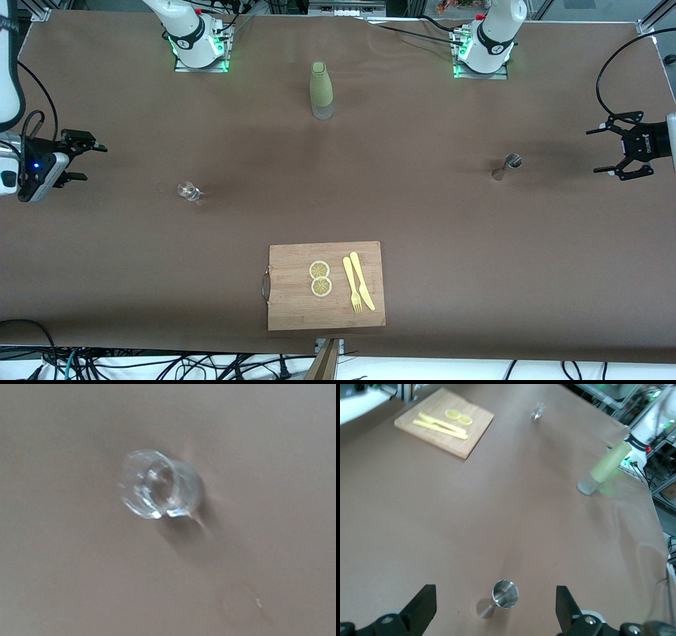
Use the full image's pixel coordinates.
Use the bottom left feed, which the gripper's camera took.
Question: Would the cup @ x=160, y=484 go between two walls 4.3cm apart? Yes or no?
Answer: no

